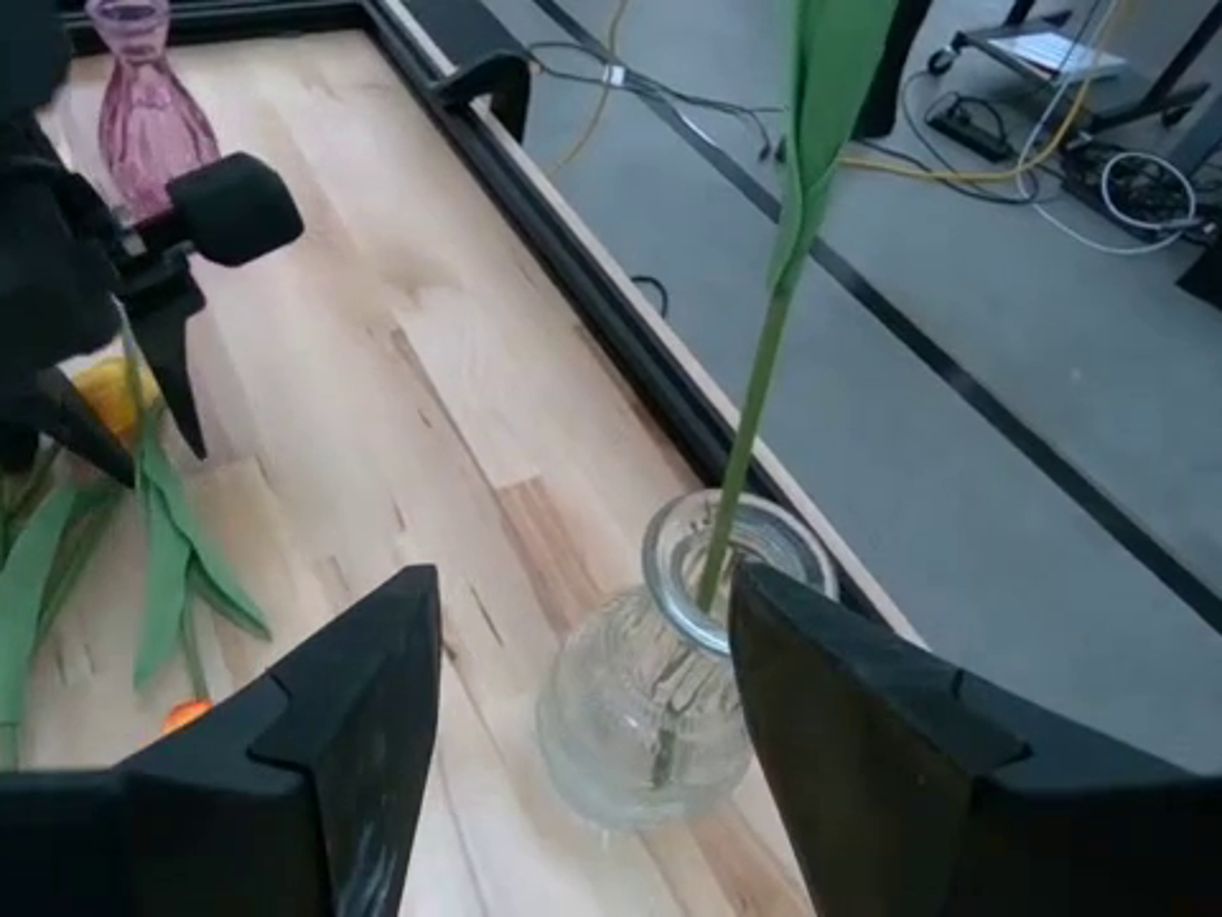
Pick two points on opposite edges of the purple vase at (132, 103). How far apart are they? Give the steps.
True size ≈ 4.5 cm
Edge pixels: (100, 115), (185, 86)
Size in pixels = sqrt((185 - 100)^2 + (115 - 86)^2) = 90 px
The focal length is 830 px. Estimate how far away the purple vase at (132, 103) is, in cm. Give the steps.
Depth = focal length * true size / size in pixels = 830 * 4.5 / 90 = 41.5 cm
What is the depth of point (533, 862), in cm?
28.0
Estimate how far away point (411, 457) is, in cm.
38.1
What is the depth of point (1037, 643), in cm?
137.6
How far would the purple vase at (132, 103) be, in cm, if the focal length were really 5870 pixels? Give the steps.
Depth = focal length * true size / size in pixels = 5870 * 4.5 / 90 = 293.5 cm
